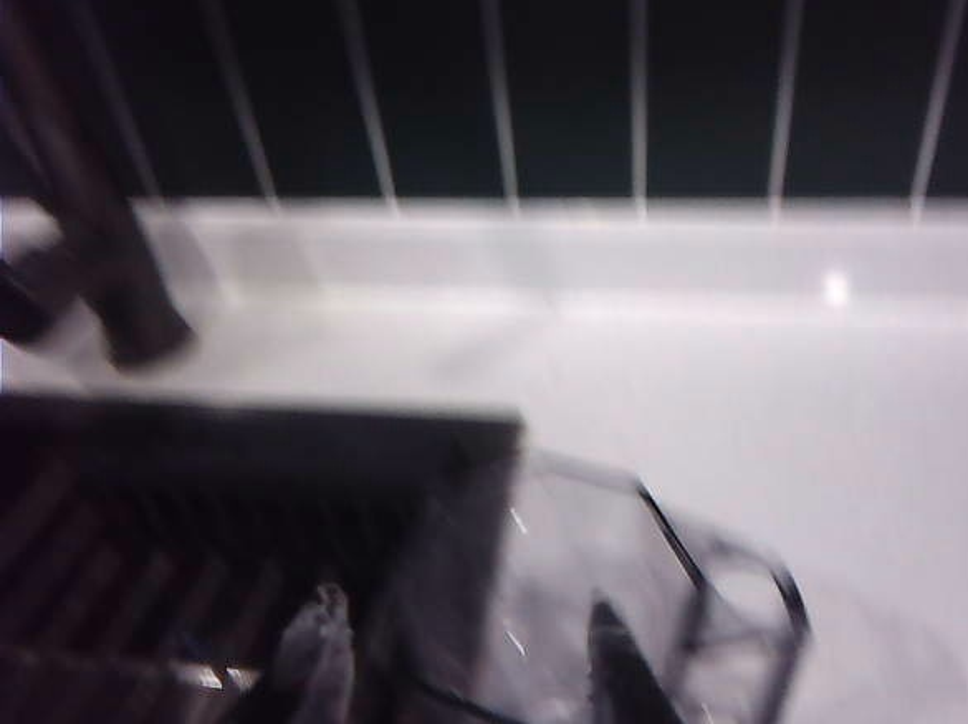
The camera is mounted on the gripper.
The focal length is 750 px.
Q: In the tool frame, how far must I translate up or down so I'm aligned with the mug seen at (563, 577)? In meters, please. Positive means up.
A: -0.17
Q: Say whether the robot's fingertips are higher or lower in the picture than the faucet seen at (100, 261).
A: lower
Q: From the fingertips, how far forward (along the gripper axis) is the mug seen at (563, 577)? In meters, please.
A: 0.15
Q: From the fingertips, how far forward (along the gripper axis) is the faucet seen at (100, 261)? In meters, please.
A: 0.29
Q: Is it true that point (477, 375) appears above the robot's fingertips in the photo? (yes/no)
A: yes
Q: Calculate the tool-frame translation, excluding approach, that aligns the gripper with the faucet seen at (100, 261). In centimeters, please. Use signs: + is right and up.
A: -23, -10
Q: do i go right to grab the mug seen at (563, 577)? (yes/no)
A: yes
